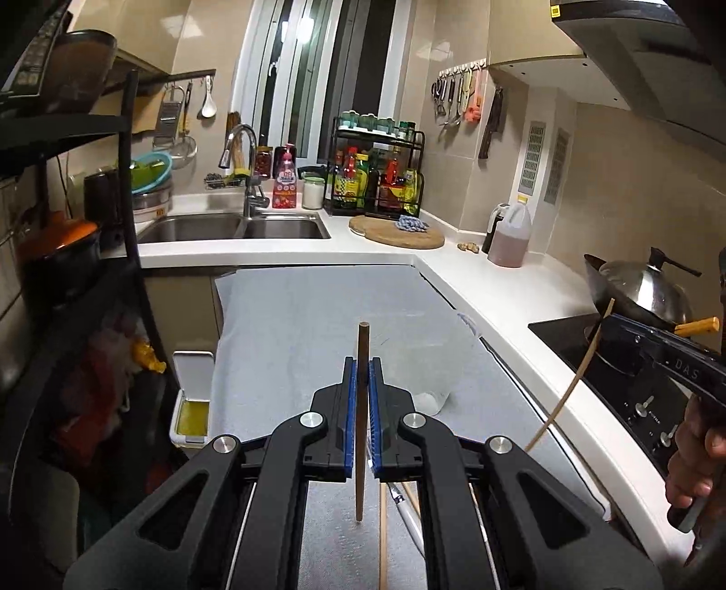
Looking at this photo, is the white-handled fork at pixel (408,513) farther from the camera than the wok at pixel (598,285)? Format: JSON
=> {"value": false}
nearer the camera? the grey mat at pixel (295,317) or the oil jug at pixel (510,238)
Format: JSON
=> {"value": "grey mat"}
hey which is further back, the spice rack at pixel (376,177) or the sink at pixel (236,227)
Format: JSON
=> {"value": "spice rack"}
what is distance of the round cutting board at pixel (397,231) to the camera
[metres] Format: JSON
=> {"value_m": 0.945}
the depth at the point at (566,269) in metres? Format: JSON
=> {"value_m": 0.847}
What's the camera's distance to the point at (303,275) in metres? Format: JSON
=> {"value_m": 0.702}
